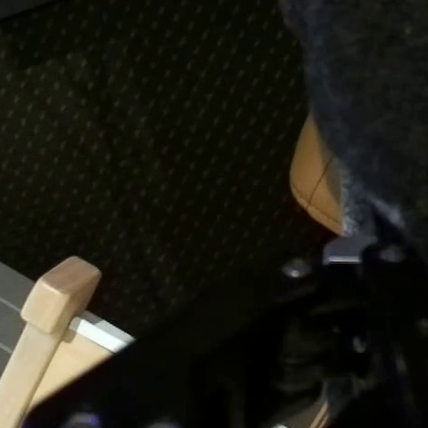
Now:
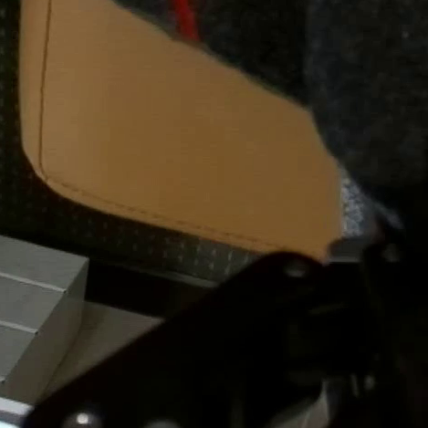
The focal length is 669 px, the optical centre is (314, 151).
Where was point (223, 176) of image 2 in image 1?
hidden
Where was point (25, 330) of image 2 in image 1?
hidden
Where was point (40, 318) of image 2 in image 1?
hidden
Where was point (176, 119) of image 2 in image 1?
hidden
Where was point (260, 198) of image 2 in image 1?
out of view
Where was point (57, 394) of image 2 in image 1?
on the gripper
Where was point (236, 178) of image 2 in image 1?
out of view
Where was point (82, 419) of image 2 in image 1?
on the gripper
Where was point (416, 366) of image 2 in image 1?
on the gripper
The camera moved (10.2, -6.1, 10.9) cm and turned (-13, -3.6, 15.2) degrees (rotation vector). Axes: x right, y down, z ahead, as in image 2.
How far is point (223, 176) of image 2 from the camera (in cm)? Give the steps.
Same point in image 1: hidden, so can't triangulate
Estimated depth ~ 20.9 cm
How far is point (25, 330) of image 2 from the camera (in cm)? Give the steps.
Same point in image 1: hidden, so can't triangulate
Estimated depth ~ 79.8 cm
